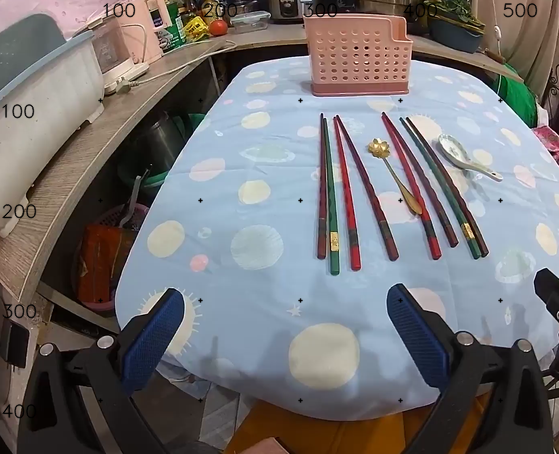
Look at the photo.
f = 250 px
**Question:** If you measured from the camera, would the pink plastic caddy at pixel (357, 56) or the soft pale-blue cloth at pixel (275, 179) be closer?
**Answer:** The soft pale-blue cloth.

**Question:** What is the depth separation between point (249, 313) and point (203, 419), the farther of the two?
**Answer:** 17.6 inches.

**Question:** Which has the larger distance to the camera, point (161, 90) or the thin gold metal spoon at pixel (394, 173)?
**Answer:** Point (161, 90).

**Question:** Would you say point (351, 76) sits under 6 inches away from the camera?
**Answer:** Nope.

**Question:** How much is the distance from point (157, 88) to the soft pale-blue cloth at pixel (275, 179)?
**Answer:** 12.7 inches.

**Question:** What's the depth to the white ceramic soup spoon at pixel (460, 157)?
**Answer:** 10.1 inches.

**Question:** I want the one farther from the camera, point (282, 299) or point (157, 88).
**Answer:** Point (157, 88).

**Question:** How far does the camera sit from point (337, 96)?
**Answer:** 15.0 inches.

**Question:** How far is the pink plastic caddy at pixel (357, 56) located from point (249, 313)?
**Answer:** 15.9 inches.

